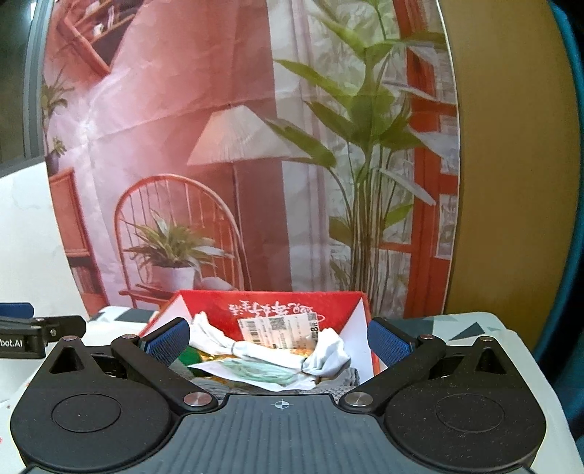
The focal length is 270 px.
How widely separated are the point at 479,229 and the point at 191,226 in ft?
2.23

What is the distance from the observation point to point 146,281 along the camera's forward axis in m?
0.73

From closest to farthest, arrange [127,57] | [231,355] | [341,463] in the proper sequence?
[341,463] < [231,355] < [127,57]

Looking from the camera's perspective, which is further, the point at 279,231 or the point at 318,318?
the point at 279,231

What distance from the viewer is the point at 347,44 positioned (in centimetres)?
45.6

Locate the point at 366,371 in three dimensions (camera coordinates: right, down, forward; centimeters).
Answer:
(8.1, 14.2, 26.0)

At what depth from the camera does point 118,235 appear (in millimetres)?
693

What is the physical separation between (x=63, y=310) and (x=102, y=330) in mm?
682

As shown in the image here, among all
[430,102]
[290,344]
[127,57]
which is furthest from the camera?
[127,57]

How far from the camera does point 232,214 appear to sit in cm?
62.2

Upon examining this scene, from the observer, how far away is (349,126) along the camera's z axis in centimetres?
51.9

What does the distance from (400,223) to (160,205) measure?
579 mm

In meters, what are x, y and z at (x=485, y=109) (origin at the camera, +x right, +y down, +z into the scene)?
(0.399, -0.270, 0.413)

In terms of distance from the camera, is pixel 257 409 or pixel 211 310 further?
pixel 211 310

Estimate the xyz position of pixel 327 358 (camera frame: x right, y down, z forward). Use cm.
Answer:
(4.7, 15.6, 32.6)

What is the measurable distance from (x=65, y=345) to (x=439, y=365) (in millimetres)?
126

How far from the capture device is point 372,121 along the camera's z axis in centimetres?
50.5

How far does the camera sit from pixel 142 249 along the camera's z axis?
696 millimetres

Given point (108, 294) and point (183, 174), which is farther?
point (108, 294)

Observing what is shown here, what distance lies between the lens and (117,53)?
50.8 cm

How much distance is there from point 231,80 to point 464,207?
1.888 feet

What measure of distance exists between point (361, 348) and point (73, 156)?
3.012 ft

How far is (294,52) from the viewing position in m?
0.48
